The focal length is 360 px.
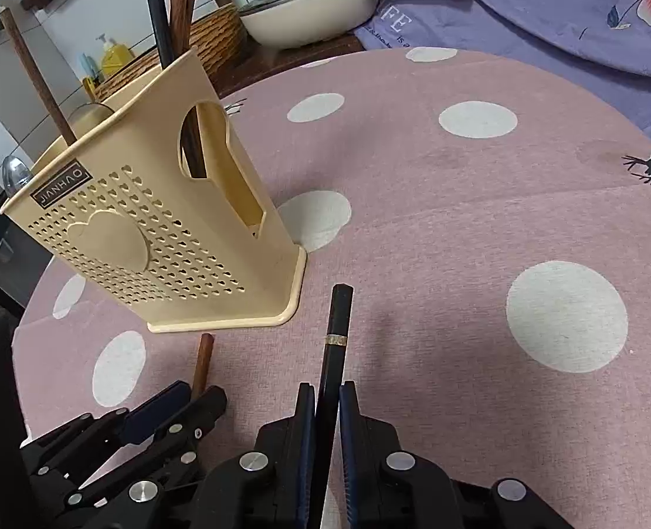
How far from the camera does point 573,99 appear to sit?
26.4 centimetres

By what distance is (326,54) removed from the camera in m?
0.566

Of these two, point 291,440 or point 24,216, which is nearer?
point 291,440

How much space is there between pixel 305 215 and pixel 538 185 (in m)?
0.173

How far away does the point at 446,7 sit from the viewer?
1.582ft

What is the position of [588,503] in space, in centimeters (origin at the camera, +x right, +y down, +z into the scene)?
(11.4, 9.9, 9.7)

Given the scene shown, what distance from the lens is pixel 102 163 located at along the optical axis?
122 mm

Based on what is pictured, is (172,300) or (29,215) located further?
(172,300)

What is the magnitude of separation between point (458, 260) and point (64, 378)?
1.172 feet

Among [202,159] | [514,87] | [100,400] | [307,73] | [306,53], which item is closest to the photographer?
[202,159]

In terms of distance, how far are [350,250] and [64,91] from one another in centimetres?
111.5

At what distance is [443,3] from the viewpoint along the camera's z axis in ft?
1.568

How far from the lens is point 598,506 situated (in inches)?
3.69

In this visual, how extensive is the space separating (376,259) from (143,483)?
0.184 m

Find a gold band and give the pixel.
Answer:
(336,341)

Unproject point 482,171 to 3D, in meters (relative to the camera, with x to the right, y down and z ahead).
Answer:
(0.114, -0.070, 0.240)

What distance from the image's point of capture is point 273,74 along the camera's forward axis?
1.915 feet

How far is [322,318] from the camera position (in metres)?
0.211
